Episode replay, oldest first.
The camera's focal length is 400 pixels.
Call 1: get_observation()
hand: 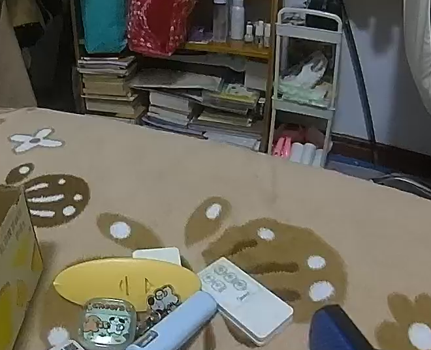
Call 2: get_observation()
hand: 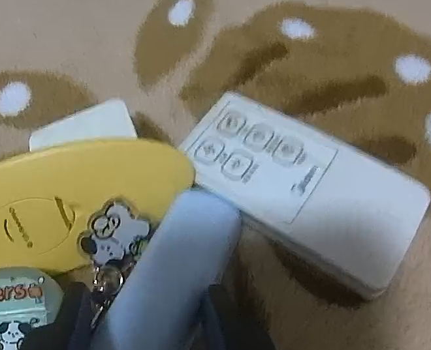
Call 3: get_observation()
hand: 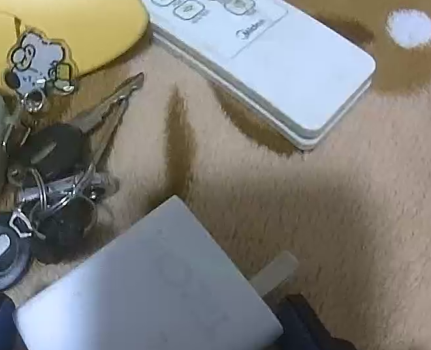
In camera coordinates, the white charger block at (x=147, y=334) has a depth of 0.10 m.
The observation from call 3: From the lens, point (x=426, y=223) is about 0.14 m away.
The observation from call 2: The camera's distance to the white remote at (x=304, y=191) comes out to 0.16 m.
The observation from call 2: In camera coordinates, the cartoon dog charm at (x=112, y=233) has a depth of 0.15 m.
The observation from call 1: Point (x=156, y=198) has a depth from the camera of 0.53 m.
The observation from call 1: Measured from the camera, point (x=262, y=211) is 0.52 m away.
